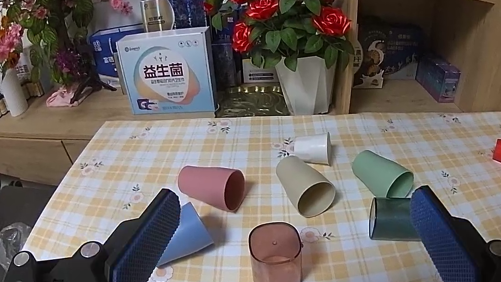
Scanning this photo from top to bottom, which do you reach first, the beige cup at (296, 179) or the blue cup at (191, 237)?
The beige cup
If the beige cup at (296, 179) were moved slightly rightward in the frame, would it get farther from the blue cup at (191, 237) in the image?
Yes
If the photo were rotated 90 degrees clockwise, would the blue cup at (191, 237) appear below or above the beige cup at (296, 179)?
Above
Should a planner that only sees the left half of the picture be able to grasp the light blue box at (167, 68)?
Yes
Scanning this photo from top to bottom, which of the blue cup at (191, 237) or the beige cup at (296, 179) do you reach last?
The blue cup
